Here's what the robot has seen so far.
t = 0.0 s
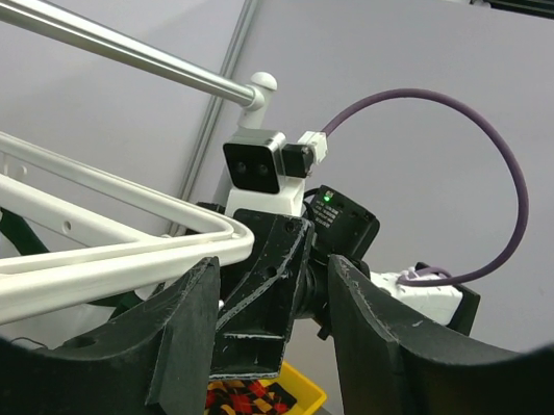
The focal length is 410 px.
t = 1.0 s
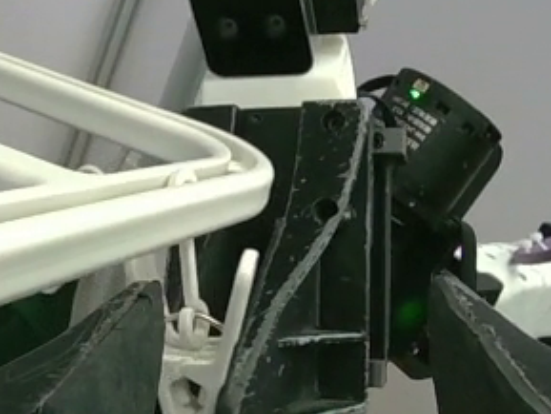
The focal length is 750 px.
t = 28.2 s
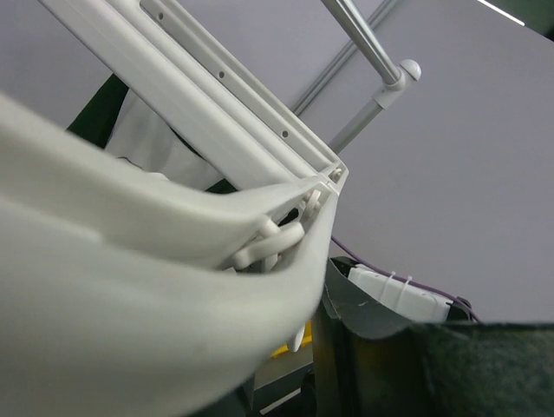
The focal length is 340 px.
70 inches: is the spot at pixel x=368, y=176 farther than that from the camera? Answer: no
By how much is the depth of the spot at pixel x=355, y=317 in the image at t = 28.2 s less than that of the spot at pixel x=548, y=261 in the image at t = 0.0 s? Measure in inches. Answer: 27.8
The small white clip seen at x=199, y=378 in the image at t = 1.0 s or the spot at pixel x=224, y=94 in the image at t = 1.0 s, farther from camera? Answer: spot at pixel x=224, y=94 in the image at t = 1.0 s
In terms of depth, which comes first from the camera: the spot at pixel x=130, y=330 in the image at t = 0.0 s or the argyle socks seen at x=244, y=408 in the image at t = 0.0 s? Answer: spot at pixel x=130, y=330 in the image at t = 0.0 s
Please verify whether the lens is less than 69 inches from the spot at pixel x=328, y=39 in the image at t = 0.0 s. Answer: yes
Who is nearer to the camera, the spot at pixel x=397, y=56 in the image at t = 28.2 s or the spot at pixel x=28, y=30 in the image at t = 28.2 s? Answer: spot at pixel x=28, y=30 in the image at t = 28.2 s
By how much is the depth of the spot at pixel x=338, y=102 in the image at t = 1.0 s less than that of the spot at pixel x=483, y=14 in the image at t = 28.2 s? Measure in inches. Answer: 25.6
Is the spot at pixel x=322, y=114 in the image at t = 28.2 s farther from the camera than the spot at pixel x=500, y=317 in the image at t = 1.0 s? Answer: yes
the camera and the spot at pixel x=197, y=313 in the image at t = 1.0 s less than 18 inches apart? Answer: yes
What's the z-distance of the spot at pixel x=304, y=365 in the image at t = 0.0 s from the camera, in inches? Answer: 40.2
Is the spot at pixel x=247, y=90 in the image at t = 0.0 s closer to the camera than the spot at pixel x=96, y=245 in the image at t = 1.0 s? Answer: no
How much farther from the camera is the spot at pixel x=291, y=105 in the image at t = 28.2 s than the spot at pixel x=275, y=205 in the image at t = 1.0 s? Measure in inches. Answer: 37.5
